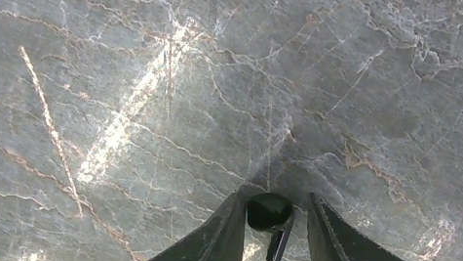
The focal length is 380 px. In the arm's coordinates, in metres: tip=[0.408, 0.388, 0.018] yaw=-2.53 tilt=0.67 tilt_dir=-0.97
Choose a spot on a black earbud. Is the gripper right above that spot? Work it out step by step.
Black earbud: pixel (268, 209)
Spot straight below the gripper: (275, 202)
Offset right in the image ≈ -0.003 m
Offset up in the image ≈ -0.003 m
Image right, in the arm's axes = (cos(yaw), sin(yaw)) = (cos(-2.53), sin(-2.53)) = (-0.819, -0.574)
Image up, in the arm's axes = (-sin(yaw), cos(yaw)) = (0.574, -0.819)
Move = offset right · image right + offset up · image up = -0.003 · (-0.819, -0.574) + (-0.003) · (0.574, -0.819) = (0.001, 0.004) m
New position = tip + move = (0.408, 0.388) + (0.001, 0.004) = (0.409, 0.392) m
Length of the move = √(0.001² + 0.004²) = 0.004 m
Lined up (within 0.02 m)? 0.004 < 0.02, so yes
